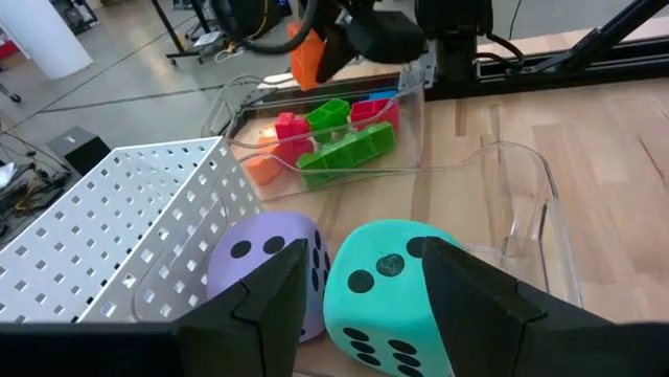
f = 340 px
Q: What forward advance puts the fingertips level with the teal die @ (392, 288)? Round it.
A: Close to 7 cm.
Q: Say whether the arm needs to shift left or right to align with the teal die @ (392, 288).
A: Pretty sure it's right.
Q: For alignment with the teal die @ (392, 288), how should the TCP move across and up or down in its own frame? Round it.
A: Move the gripper 2 cm to the right and 7 cm down.
